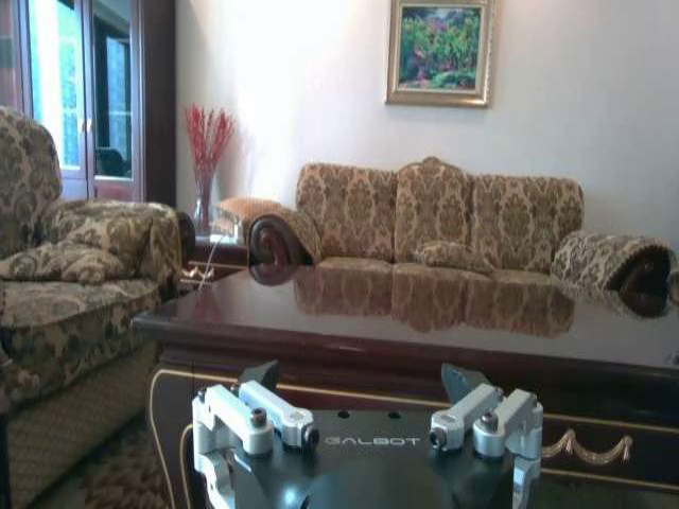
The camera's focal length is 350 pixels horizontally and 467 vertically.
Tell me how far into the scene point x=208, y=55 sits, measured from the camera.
~113.7 inches
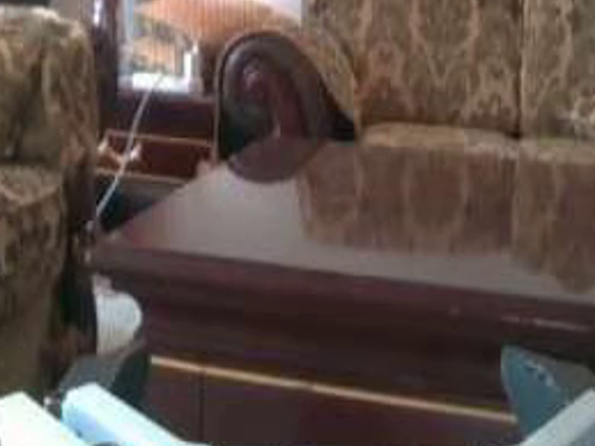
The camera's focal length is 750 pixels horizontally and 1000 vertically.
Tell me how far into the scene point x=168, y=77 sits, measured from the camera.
~87.4 inches
